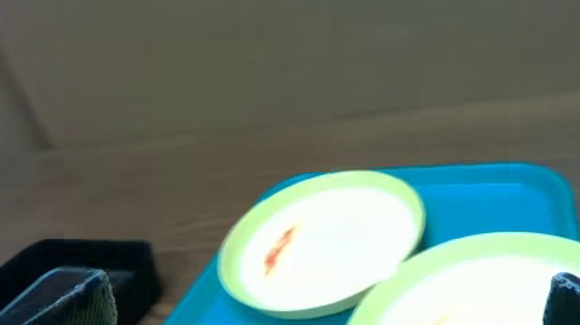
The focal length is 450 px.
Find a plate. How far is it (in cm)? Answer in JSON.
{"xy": [323, 239], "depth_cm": 41.8}
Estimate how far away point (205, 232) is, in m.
0.49
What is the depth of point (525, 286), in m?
0.30
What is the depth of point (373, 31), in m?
0.62
